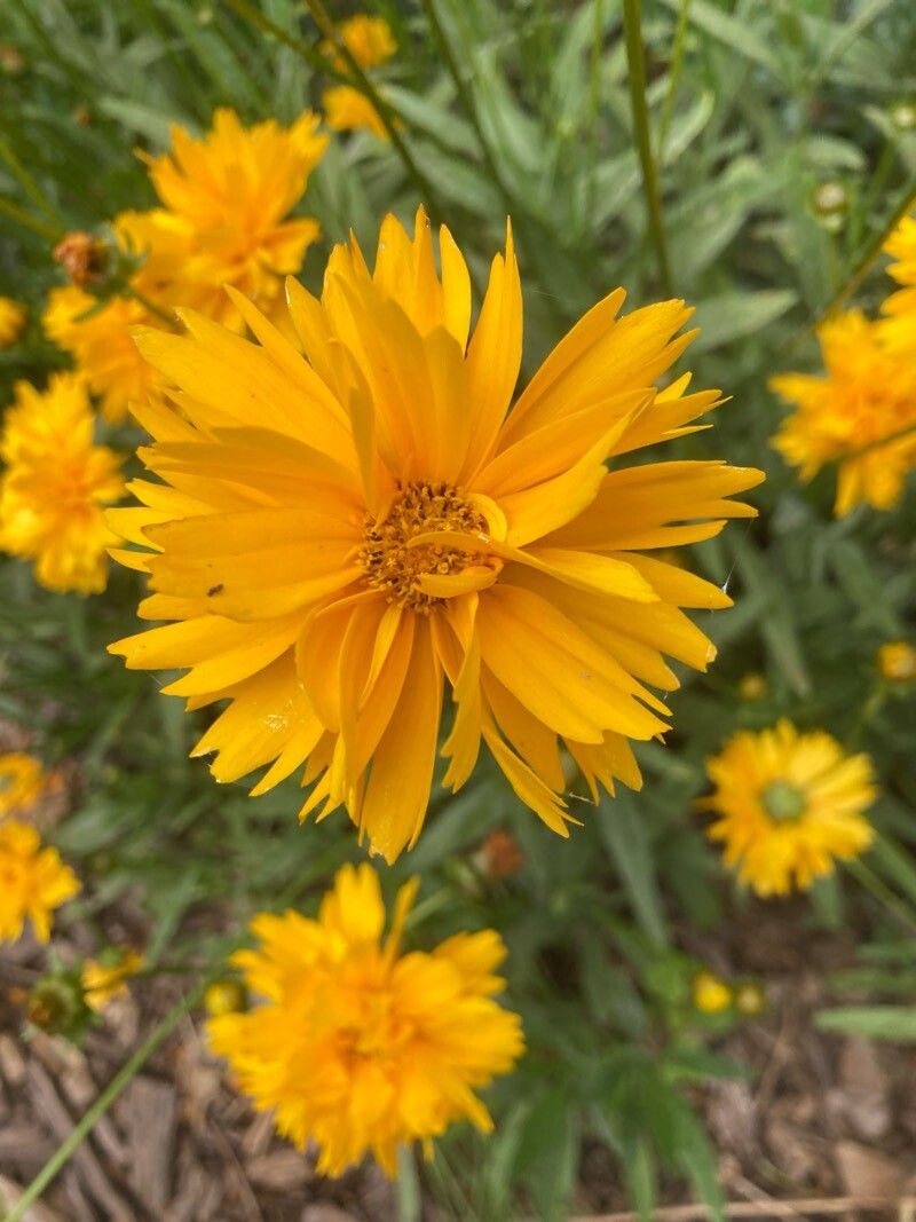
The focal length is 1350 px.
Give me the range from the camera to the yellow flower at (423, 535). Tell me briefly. In camera coordinates, the yellow flower at (423, 535) has a depth of 0.111 meters.
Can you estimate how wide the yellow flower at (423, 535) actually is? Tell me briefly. The yellow flower at (423, 535) has a width of 0.054 meters.
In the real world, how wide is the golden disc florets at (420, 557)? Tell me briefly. In reality, the golden disc florets at (420, 557) is 0.011 meters wide.
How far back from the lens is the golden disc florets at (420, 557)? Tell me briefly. Measured from the camera, the golden disc florets at (420, 557) is 0.120 meters away.
